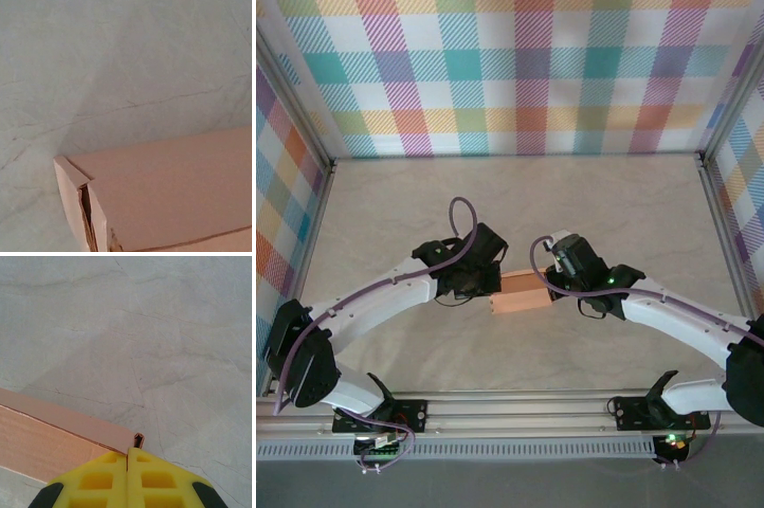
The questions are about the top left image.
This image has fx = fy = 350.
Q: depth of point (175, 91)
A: 22.7 cm
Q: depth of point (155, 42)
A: 22.2 cm
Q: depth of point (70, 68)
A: 20.8 cm
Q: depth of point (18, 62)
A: 20.0 cm
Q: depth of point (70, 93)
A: 20.8 cm
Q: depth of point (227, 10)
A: 23.5 cm
